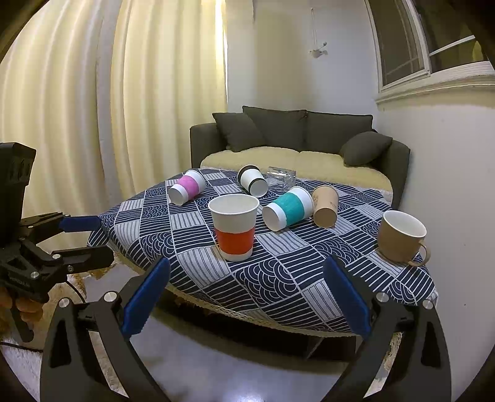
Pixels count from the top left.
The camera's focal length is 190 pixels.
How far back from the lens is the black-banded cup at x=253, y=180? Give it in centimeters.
50.6 cm
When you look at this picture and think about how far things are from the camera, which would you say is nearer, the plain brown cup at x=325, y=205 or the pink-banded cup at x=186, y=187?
the plain brown cup
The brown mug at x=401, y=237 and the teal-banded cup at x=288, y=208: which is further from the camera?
the teal-banded cup
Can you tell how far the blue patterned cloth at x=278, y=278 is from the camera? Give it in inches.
10.1 in
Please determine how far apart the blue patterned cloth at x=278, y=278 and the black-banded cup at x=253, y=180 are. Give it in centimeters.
30.4 cm
